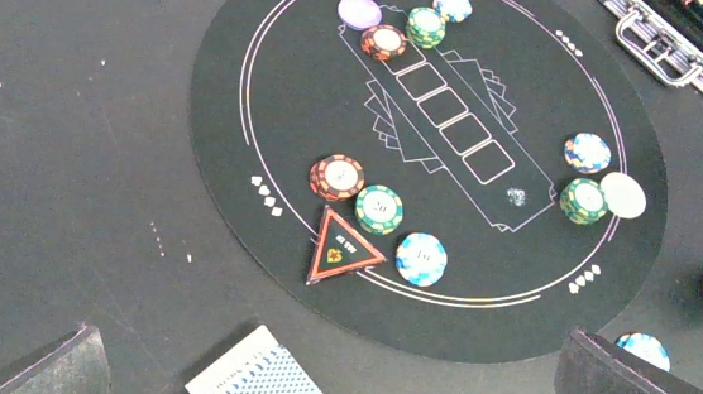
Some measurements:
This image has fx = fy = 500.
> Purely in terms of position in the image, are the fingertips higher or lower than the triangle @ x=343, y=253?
lower
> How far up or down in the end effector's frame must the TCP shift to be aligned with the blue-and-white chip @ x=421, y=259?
6.1 inches down
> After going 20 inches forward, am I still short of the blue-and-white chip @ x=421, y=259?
no
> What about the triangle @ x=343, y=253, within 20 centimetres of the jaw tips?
no
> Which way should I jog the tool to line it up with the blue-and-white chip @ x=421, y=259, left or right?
right
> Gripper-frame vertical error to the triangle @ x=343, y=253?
5.7 inches down
